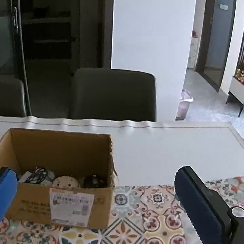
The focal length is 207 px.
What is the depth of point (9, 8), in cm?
139.8
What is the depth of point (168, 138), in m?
0.668
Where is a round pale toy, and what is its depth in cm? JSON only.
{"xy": [65, 182], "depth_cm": 46.2}
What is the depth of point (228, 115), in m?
2.210
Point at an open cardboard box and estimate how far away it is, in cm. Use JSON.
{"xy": [59, 202], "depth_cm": 34.3}
